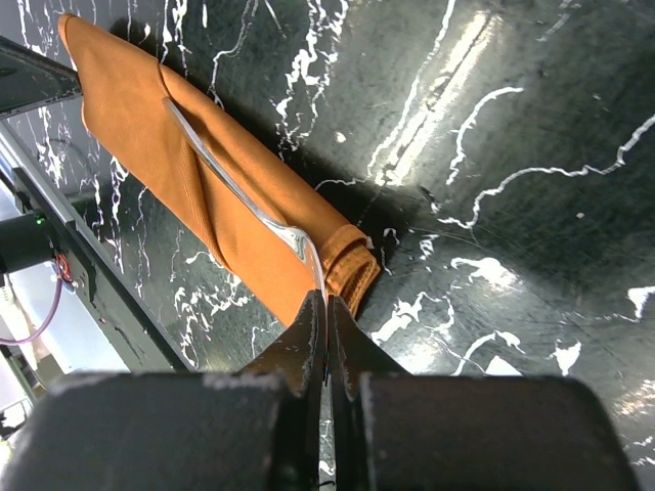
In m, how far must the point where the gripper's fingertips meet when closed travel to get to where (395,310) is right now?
0.05

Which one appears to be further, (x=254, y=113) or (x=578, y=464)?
(x=254, y=113)

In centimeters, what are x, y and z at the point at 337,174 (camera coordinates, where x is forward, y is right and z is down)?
(18.4, 0.3, -3.5)

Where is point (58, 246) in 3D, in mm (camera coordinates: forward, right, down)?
(488, -336, -5)

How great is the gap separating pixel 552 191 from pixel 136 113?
0.23 meters

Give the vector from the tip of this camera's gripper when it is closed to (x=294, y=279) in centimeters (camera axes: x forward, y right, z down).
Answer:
(5.0, -1.7, -0.5)

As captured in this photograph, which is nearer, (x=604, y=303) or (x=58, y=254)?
(x=604, y=303)

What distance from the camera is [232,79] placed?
205 millimetres

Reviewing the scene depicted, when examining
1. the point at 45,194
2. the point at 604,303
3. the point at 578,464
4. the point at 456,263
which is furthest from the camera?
the point at 45,194

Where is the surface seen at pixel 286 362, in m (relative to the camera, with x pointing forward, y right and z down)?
(0.082, -0.009, 0.023)

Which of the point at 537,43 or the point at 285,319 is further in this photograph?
the point at 285,319

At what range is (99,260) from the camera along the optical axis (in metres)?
0.46

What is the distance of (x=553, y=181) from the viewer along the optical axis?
128mm

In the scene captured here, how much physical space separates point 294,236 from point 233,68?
9.6cm

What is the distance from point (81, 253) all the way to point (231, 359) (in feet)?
0.89

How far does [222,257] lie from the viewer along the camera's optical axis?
0.23 m

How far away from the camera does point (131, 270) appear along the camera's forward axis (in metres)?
0.40

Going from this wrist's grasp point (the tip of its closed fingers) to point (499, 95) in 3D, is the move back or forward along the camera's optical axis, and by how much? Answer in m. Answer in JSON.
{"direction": "back", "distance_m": 0.020}

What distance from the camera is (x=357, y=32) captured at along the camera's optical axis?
153mm

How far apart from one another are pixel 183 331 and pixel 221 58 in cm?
24.6

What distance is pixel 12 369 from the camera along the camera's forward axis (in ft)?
6.74

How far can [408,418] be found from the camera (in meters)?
0.03

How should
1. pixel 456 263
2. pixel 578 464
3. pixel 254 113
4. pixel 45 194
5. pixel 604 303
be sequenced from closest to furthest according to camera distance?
pixel 578 464
pixel 604 303
pixel 456 263
pixel 254 113
pixel 45 194

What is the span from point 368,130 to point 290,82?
0.155ft

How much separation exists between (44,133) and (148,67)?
27.6 centimetres

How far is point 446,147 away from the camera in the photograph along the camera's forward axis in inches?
5.76

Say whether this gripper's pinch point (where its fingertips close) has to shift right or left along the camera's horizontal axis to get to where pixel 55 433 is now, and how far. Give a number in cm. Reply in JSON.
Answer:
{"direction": "left", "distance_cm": 1.9}
